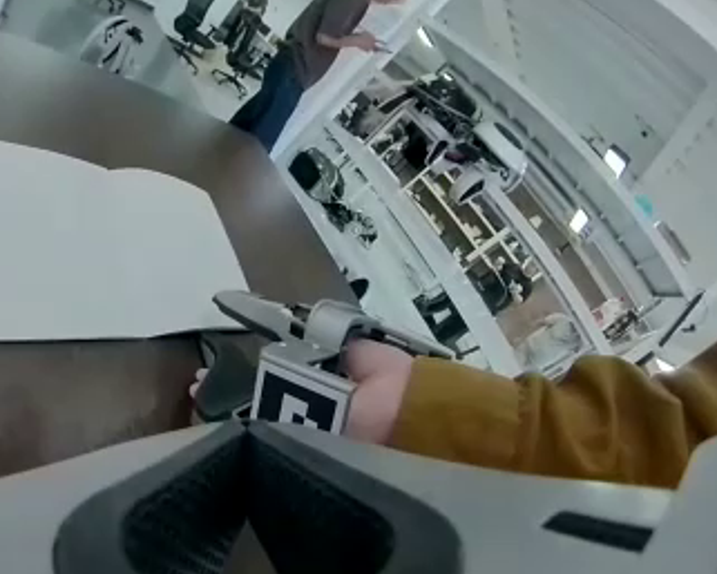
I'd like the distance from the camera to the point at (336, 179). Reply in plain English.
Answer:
Seen from the camera, the point at (336, 179) lies at a depth of 2.12 m.
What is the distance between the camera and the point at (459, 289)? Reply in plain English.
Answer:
The range from the camera to the point at (459, 289) is 1.83 m.
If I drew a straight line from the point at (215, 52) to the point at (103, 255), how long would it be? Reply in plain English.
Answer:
As the crow flies, the point at (215, 52) to the point at (103, 255) is 5.69 m.
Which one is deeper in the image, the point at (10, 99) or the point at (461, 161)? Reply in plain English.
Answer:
For the point at (461, 161) versus the point at (10, 99), the deeper object is the point at (461, 161).
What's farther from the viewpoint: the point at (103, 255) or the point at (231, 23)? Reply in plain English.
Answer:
Comparing how far the point at (103, 255) and the point at (231, 23) are from the camera, the farther is the point at (231, 23).
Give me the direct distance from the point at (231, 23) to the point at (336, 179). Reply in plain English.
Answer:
The distance from the point at (231, 23) to the point at (336, 179) is 4.48 m.
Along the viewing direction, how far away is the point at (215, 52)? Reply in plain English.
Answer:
Relative to the camera, the point at (215, 52) sits at a depth of 4.19 m.
